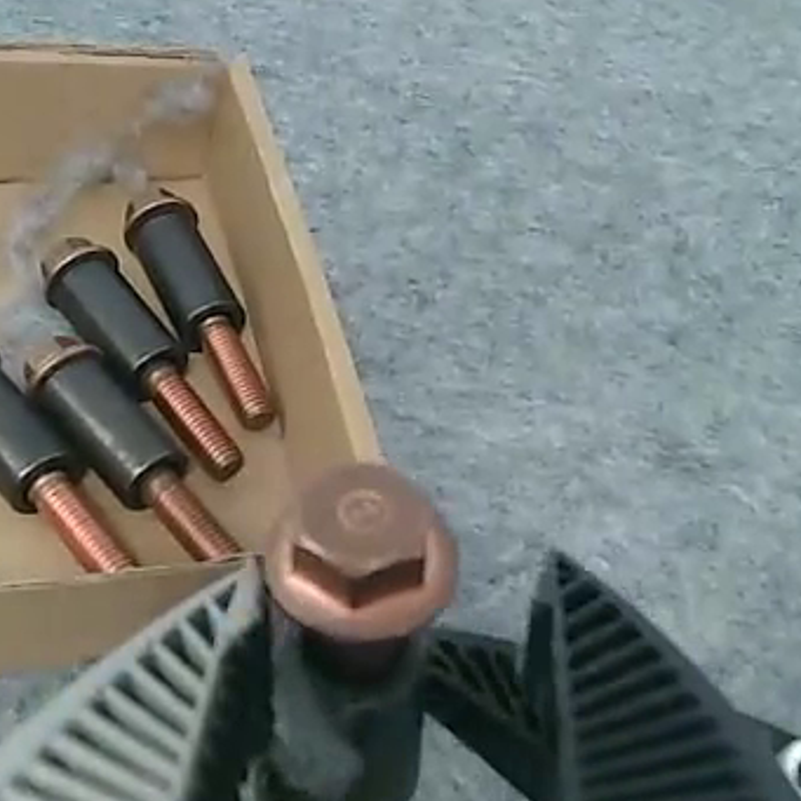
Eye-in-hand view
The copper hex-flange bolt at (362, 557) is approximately 2 cm in width.
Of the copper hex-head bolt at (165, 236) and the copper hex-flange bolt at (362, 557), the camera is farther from the copper hex-head bolt.
